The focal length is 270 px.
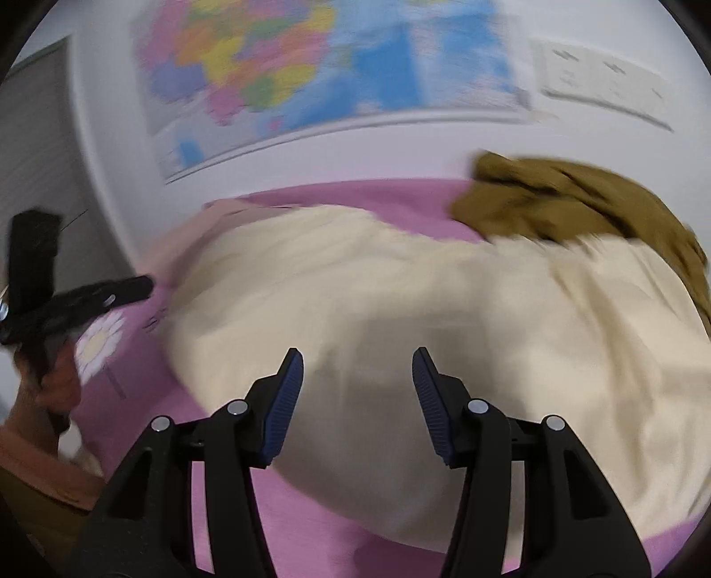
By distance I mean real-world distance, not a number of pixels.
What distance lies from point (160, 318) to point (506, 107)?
1.836ft

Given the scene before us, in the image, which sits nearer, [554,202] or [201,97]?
[554,202]

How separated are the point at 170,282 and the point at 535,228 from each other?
1.688ft

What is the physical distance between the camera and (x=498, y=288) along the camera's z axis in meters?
0.163

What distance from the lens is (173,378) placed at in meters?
0.220

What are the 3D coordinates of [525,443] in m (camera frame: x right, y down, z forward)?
(0.050, 0.046, 0.061)

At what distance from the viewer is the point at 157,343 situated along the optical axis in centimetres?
26.7

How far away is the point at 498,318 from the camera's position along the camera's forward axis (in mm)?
142

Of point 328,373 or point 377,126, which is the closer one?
point 328,373

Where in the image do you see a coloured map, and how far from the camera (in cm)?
(311,67), 32.8 cm

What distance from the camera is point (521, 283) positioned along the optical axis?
0.160 m

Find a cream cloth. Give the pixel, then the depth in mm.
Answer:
(400, 285), 199 mm

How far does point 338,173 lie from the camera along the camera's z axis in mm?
451

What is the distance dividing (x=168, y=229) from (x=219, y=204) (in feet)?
1.577

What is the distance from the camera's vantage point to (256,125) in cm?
43.9

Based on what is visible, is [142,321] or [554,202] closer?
[554,202]

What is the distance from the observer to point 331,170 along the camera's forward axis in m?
0.452

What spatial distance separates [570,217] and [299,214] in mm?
305

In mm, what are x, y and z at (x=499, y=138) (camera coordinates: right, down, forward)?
(198, -213, 305)

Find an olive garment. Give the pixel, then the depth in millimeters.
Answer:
[578, 205], 216 millimeters
